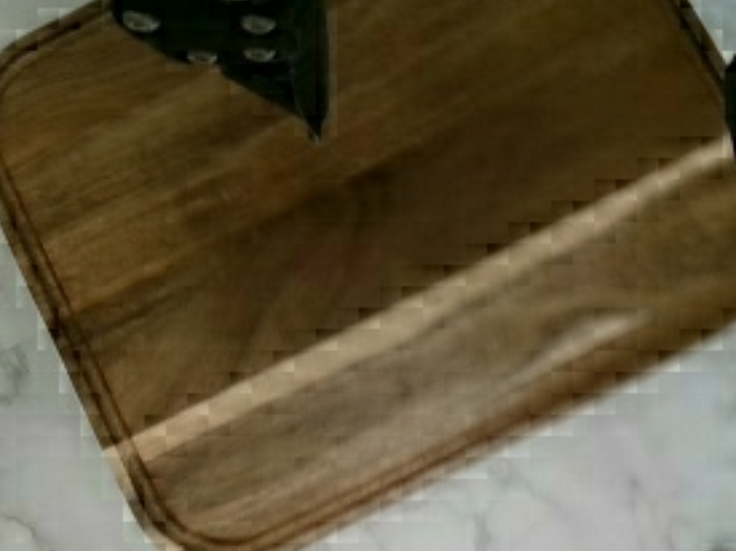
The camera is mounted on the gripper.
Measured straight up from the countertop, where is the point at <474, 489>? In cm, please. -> 0.0
